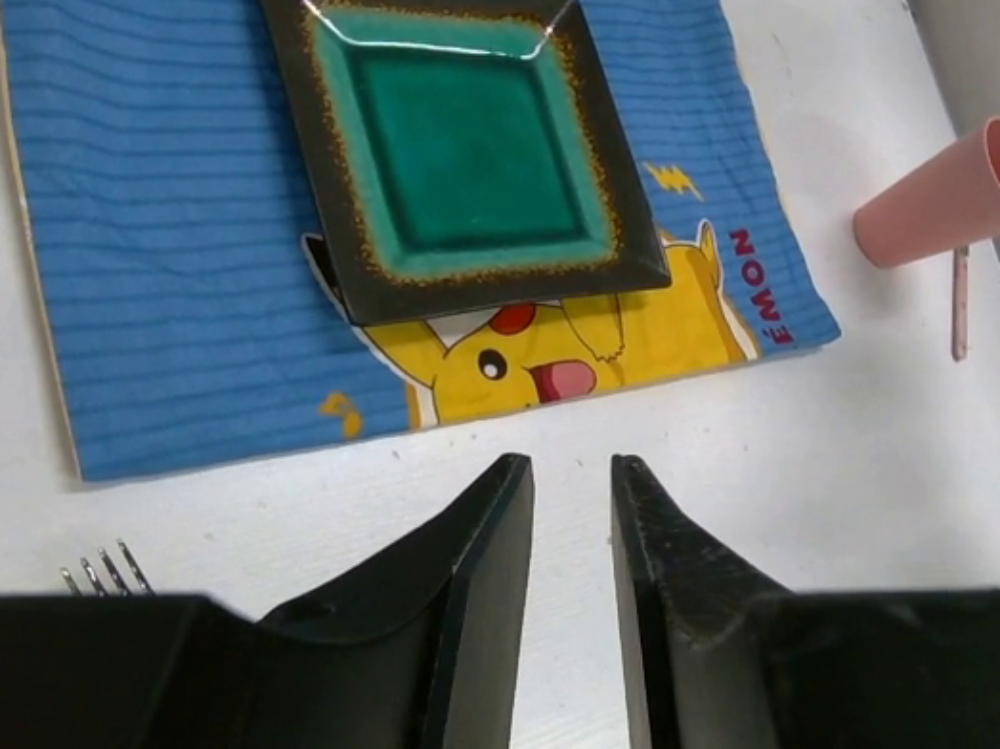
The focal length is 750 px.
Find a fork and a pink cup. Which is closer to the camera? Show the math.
Fork: pixel (86, 566), depth ≈ 28.4 cm
Pink cup: pixel (979, 192), depth ≈ 54.2 cm
Comparison: 28.4 < 54.2
Answer: fork
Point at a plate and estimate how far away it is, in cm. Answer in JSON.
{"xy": [473, 172], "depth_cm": 42.2}
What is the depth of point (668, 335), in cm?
48.1
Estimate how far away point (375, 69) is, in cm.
40.2
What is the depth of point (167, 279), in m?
0.322
